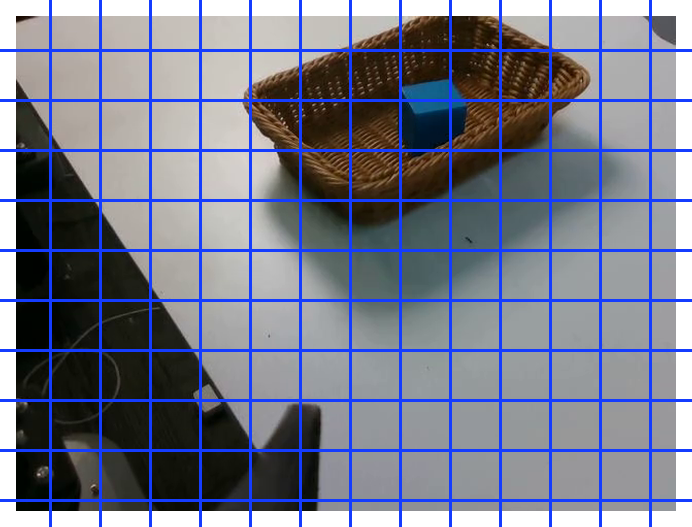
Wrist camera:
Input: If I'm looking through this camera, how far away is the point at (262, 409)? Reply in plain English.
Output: About 17.2in from the camera.
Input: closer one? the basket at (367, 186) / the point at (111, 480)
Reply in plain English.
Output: the basket at (367, 186)
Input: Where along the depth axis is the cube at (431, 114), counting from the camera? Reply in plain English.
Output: Somewhere near 22.2in.
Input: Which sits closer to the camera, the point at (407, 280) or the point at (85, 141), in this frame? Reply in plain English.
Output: It's the point at (407, 280).
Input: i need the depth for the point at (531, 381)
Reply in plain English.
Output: The point at (531, 381) sits about 17.7in away.
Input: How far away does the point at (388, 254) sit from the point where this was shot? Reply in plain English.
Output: Its depth is about 21.1in.
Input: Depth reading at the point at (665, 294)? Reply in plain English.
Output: 19.8in from the camera.
